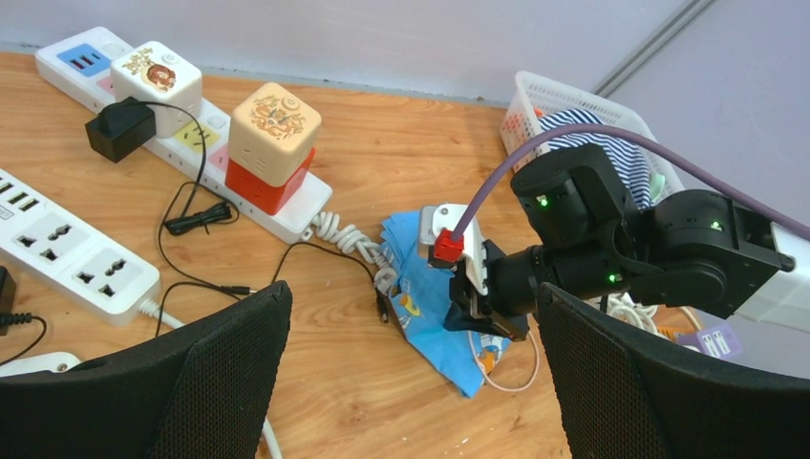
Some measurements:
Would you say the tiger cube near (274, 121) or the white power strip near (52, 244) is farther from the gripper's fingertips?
The white power strip
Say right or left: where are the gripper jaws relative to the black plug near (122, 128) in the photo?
Right
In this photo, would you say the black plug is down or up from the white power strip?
Up
